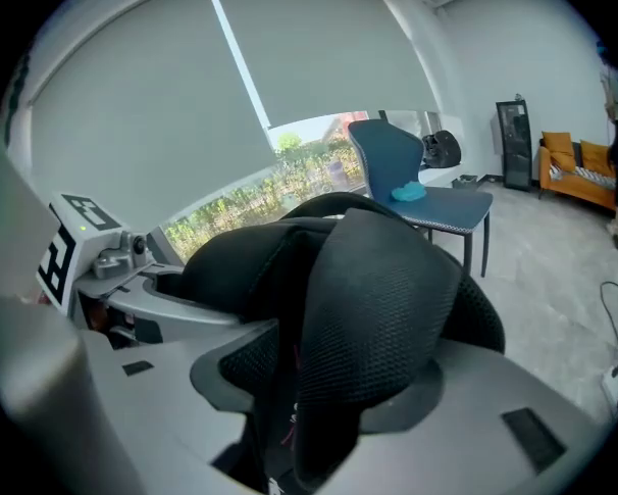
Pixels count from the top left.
Prompt: Need depth of the blue chair at <412, 171> from the camera.
A. 134.2cm B. 71.2cm
Response: B.

Prompt: Tell me the distance between pixel <272, 203> and the blue chair at <412, 171>.
A. 129.4cm B. 86.9cm C. 192.9cm D. 287.3cm
Response: B.

Prompt: How far off is pixel <250, 131> from whoever took this picture?
A. 68.3cm B. 121.1cm C. 38.5cm
Response: A.

Prompt: how far is it pixel <427, 189> to pixel <445, 163>
A. 104.8cm B. 54.7cm
Response: A.

Prompt: Along the viewing direction, how far away is pixel <272, 203>?
A. 97.4cm B. 274.5cm C. 460.8cm D. 163.5cm
Response: A.

Prompt: Could you check which is nearer to the camera, pixel <273, 181> or pixel <169, 191>?
A. pixel <169, 191> B. pixel <273, 181>
Response: A.

Prompt: From the camera's viewpoint, is pixel <432, 180> closer in than pixel <427, 189>?
A. Yes B. No
Response: B.

